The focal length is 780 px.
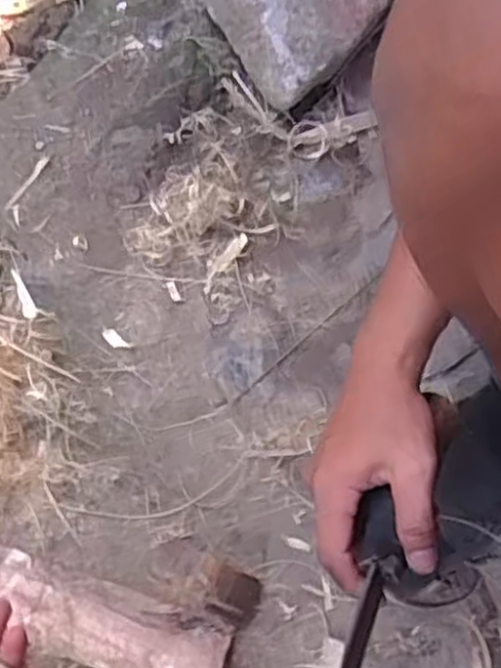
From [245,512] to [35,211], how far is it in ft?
1.186

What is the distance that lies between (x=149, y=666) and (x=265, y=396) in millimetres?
250

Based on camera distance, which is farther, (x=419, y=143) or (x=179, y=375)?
(x=179, y=375)

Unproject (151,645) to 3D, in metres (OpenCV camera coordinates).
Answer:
(-0.068, 0.215, 0.533)

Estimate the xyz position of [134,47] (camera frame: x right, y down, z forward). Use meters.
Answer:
(-0.124, -0.303, 0.828)

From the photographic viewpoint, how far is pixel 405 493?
460 mm

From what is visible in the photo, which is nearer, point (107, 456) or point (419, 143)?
point (419, 143)

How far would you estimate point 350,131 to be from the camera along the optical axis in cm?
78.4

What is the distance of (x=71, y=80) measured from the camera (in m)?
0.822

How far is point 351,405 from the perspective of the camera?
1.627 ft

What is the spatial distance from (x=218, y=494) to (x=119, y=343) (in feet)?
0.551

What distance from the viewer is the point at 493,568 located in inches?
25.22

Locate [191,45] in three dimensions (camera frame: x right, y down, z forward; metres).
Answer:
(-0.061, -0.297, 0.808)

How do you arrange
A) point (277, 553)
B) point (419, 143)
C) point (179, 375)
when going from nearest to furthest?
point (419, 143)
point (277, 553)
point (179, 375)

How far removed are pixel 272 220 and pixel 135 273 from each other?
143 mm

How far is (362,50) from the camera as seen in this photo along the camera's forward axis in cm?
78.3

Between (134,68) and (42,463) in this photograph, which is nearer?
(42,463)

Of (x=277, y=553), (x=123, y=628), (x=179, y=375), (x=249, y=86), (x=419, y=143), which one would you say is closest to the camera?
(x=419, y=143)

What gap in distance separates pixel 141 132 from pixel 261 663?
19.51 inches

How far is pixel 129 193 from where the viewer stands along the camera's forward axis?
2.525ft

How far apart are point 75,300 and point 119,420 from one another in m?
0.129

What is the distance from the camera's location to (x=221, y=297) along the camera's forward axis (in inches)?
28.73

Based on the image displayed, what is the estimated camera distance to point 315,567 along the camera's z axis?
2.086 feet
